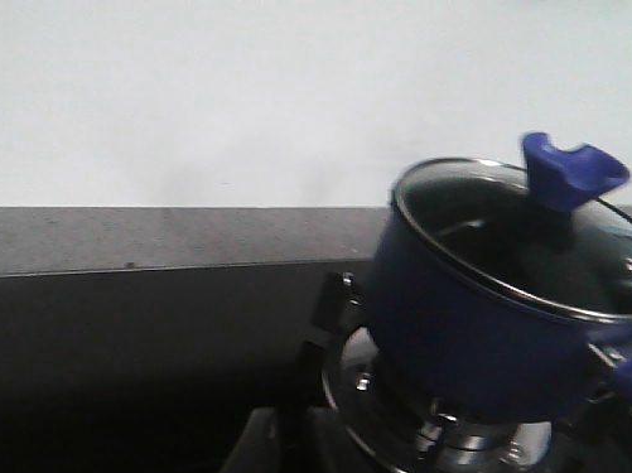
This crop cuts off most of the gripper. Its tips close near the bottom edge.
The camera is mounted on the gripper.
am i left of the blue knob Yes.
With 9.5 cm more along my pointing direction, would I still be short of the blue knob? Yes.
If I want the jaws centered on the blue knob vertically in the wrist view, how far up or down do I go? On the wrist cam picture, the blue knob is away from where the fingers aim, vertically, by 0.9 cm up.
